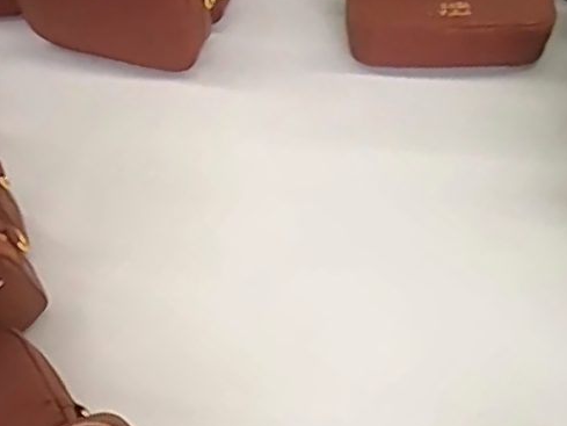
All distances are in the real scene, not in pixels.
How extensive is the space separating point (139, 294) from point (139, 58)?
0.249 m

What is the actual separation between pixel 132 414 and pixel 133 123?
284 millimetres

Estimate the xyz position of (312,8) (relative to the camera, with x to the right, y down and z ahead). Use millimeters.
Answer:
(31, -219, 741)

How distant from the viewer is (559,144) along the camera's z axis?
607 millimetres

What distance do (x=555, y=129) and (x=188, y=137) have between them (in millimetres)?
336

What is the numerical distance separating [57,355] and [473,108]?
0.422m

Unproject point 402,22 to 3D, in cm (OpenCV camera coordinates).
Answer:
(11.1, -17.8, 64.8)

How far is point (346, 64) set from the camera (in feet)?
2.282

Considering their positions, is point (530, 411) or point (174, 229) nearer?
point (530, 411)

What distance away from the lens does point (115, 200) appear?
2.080ft

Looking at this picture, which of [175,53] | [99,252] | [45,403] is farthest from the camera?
[175,53]

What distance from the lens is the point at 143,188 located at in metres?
0.643

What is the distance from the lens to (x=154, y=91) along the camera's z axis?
2.276 ft

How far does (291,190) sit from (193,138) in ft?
0.372

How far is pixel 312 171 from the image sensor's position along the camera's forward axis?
0.637 metres

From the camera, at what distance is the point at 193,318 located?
1.902 ft

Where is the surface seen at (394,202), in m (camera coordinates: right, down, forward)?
(0.098, -0.009, 0.611)

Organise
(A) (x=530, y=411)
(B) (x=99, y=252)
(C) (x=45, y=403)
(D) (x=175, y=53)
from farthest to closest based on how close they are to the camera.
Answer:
1. (D) (x=175, y=53)
2. (B) (x=99, y=252)
3. (A) (x=530, y=411)
4. (C) (x=45, y=403)

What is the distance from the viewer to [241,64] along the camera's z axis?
0.702 meters

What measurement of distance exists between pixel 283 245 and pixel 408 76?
214 millimetres

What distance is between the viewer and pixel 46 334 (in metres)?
0.561

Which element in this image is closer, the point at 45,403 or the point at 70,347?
the point at 45,403

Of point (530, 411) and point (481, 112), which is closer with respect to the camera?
point (530, 411)
